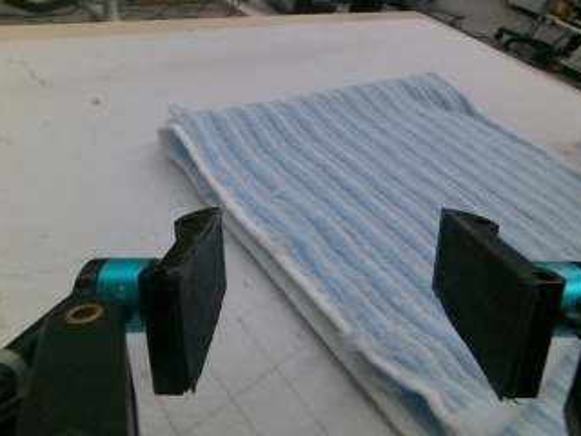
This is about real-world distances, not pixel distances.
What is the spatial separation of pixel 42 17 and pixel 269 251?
2074 millimetres

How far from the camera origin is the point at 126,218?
182 millimetres

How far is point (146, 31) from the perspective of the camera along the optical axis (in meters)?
0.333

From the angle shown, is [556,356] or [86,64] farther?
[86,64]

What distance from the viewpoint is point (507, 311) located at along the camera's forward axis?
0.075 metres

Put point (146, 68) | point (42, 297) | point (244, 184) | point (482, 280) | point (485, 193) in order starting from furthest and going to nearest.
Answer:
point (146, 68)
point (485, 193)
point (244, 184)
point (42, 297)
point (482, 280)

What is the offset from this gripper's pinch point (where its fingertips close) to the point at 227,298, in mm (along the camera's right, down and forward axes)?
(-36, 26, 50)

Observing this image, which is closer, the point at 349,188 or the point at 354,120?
the point at 349,188

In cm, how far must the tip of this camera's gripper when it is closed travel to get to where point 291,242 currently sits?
8.1

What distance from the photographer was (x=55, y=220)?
17.2 centimetres

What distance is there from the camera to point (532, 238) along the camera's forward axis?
9.40 inches

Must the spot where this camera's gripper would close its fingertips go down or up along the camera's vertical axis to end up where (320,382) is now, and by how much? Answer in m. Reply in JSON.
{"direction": "down", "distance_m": 0.053}

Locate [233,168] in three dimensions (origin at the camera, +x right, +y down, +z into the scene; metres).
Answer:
(-0.033, -0.028, 0.225)

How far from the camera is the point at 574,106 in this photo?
0.441 metres

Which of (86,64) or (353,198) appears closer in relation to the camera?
(353,198)

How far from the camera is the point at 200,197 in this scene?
0.665ft

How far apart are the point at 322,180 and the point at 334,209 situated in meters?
0.024

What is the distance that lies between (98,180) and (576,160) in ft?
1.221

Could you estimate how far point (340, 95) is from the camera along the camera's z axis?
31.6cm

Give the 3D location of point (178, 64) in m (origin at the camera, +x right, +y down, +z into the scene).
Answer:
(-0.086, -0.118, 0.303)

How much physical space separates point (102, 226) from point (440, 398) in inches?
6.12

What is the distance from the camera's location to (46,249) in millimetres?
160

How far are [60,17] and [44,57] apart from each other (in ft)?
6.165

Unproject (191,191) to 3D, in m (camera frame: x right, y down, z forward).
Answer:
(-0.051, -0.014, 0.204)

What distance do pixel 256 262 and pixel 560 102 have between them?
44.0 cm

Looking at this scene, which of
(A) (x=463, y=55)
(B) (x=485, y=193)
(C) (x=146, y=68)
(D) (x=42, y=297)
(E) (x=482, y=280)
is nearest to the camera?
(E) (x=482, y=280)

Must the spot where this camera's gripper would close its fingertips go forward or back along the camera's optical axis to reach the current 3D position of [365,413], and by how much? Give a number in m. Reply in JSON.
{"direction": "forward", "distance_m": 0.028}
